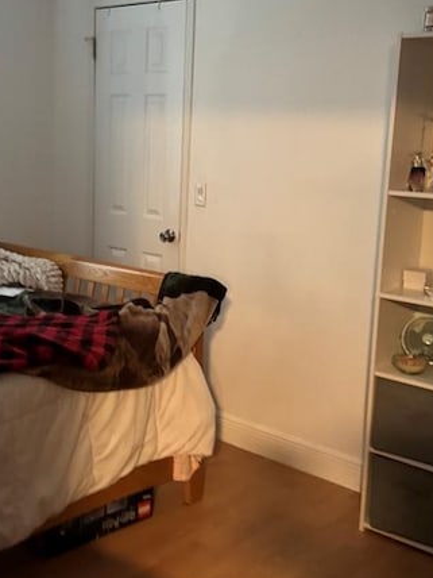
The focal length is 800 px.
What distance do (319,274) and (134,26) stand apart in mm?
1581

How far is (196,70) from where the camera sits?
3714 millimetres

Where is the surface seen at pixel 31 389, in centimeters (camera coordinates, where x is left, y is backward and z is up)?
(58, -246, -31)

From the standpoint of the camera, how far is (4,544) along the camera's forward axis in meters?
2.36

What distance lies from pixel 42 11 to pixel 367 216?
2221 millimetres

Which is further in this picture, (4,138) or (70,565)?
(4,138)

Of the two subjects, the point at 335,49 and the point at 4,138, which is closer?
the point at 335,49

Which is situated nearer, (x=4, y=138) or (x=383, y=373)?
(x=383, y=373)

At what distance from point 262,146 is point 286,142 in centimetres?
13

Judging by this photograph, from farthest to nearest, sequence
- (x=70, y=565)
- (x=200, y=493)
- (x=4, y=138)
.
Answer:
(x=4, y=138) → (x=200, y=493) → (x=70, y=565)

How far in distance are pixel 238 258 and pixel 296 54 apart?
0.94 meters

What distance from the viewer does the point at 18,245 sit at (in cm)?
400

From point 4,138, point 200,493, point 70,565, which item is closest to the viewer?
point 70,565

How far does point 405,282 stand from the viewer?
305 centimetres

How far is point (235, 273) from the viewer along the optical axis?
3.73 m

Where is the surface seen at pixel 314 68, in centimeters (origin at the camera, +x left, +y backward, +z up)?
(-40, -333, 91)

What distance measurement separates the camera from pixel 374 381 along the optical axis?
2999 millimetres

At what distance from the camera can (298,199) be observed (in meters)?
3.45

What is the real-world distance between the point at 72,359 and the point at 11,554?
75 cm

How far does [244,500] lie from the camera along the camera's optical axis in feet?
10.8

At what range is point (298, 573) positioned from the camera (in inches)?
110

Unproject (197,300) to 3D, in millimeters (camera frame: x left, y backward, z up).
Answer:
(73, -2994, -41)

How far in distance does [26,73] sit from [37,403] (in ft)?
7.84
